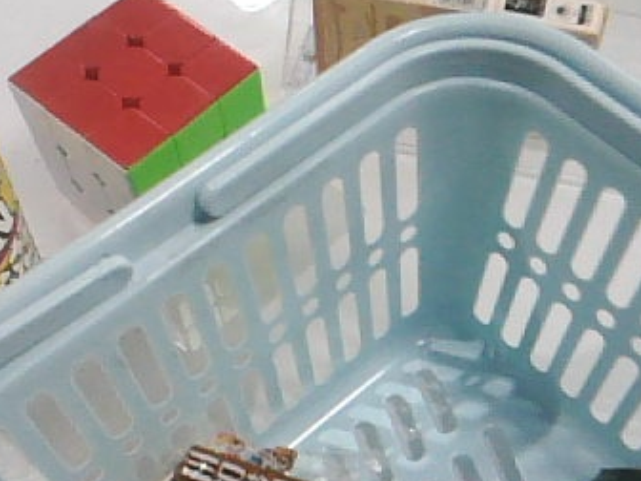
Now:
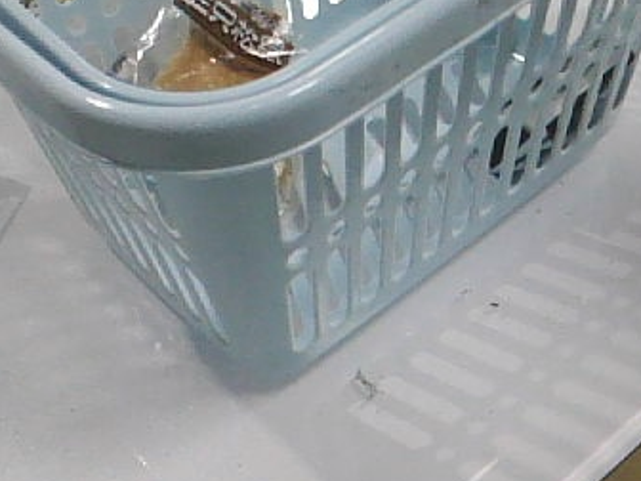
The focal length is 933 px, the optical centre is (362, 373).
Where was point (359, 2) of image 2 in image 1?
[378, 346]
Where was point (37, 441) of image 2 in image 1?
out of view
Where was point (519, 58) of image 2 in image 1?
out of view
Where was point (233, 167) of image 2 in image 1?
out of view
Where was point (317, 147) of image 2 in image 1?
out of view
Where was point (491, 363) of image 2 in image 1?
out of view
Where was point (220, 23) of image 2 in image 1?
out of view
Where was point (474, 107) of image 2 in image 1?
out of view
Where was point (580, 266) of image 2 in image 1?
out of view
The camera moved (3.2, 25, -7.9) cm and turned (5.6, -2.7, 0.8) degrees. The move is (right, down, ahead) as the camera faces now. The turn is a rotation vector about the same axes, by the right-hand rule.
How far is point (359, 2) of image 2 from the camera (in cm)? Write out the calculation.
Same point in image 1: (378, 346)
Lens distortion: small
Corrected for the turn = (378, 346) rotated by (-5.6, 2.7, -0.8) degrees = (422, 437)
Parallax in y = 437 - 2 = 435 px
Pixels from centre = 437 - 373 = 64 px
Depth = (focal length × move down - pixels from centre × move ahead) / parallax = (933 × 25 - 64 × (-7.9)) / 435 = (23325 - (-505.6)) / 435 = 23830.6 / 435 = 54.8 cm
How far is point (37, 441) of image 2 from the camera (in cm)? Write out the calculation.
Same point in image 1: out of view, so can't triangulate
Estimated depth ≈ 42.0 cm
